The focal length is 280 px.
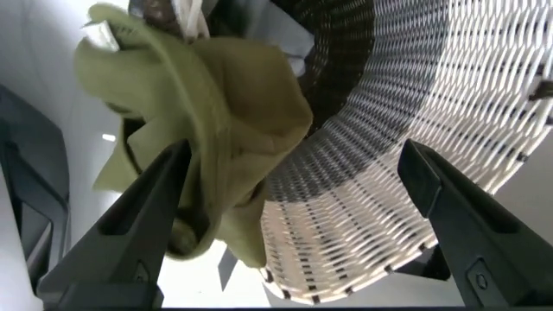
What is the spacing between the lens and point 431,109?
0.342 m

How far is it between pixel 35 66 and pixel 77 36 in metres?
0.089

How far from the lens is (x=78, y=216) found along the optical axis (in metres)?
0.588

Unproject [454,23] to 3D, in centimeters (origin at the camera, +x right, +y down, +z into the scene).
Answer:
(20.6, -15.0, 31.5)

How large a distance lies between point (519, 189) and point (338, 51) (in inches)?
24.17

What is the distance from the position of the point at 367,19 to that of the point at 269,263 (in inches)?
16.12

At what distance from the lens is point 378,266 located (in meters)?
0.275

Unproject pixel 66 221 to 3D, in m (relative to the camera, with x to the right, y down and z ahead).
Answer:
(-0.296, 0.094, 0.391)

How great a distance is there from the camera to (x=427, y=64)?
35.5 centimetres

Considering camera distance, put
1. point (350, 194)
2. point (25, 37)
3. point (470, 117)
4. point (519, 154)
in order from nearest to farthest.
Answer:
point (519, 154)
point (470, 117)
point (350, 194)
point (25, 37)

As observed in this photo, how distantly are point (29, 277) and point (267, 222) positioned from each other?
0.361 meters

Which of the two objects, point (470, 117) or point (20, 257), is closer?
point (470, 117)

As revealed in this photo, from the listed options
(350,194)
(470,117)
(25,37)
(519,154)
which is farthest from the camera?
(25,37)

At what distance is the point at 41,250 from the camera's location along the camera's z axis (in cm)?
42.7

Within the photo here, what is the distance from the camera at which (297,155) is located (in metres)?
0.478

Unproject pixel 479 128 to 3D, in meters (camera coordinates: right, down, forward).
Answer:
(0.211, -0.028, 0.285)

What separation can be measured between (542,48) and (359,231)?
236mm

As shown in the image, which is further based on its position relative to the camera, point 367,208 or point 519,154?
point 367,208

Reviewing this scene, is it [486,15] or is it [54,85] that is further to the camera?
[54,85]

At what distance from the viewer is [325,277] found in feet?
0.939

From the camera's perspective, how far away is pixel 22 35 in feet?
1.517

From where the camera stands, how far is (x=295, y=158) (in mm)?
469

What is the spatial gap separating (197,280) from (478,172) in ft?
2.128
